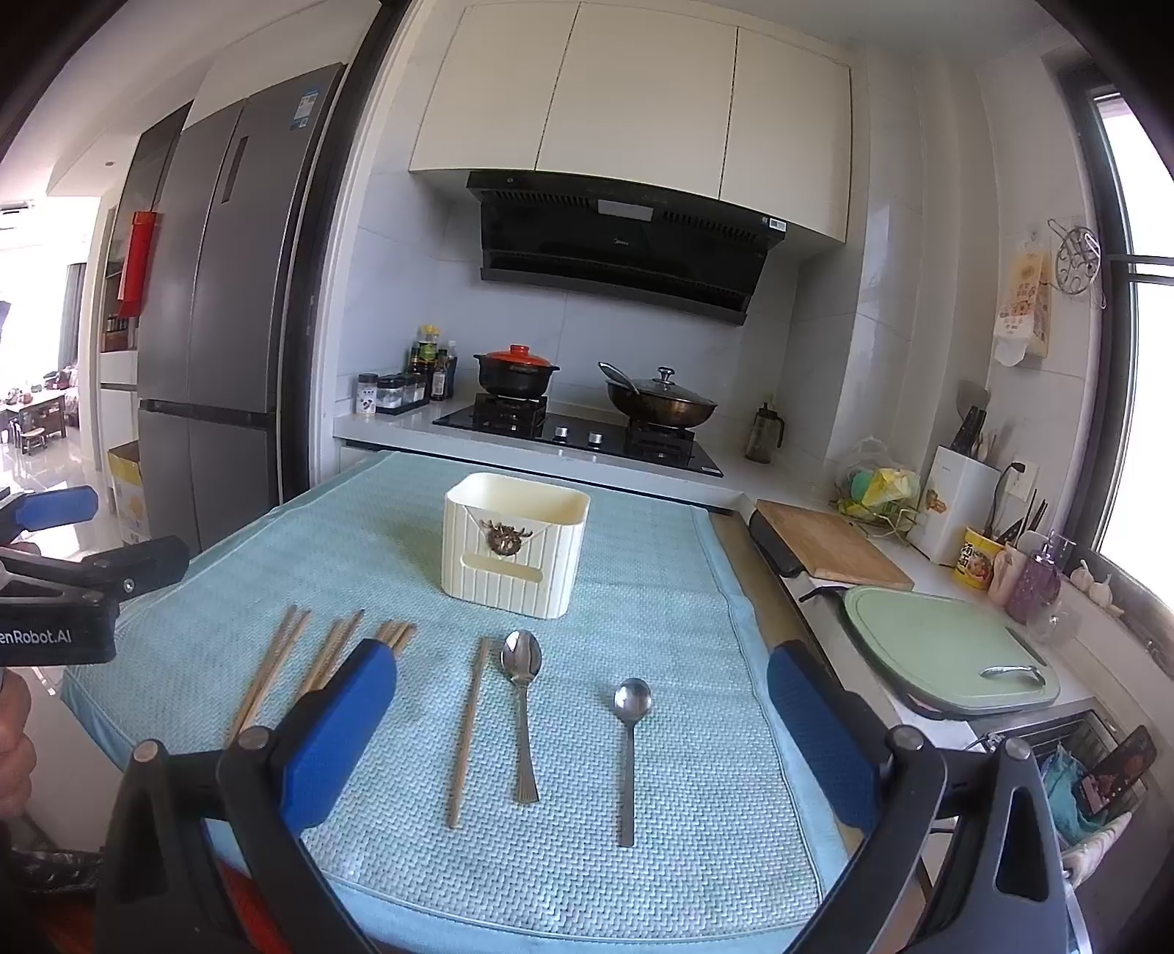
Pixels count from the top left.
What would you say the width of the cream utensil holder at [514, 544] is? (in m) 0.158 m wide.
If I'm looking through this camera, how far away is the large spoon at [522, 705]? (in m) The large spoon at [522, 705] sits about 0.383 m away.
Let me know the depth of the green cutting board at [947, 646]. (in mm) I'd say 426 mm.
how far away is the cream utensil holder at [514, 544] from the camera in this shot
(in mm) Maybe 490 mm.
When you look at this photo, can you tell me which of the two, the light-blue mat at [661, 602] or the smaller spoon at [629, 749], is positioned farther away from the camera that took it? It would be the light-blue mat.
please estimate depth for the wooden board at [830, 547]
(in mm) It's 679 mm away.
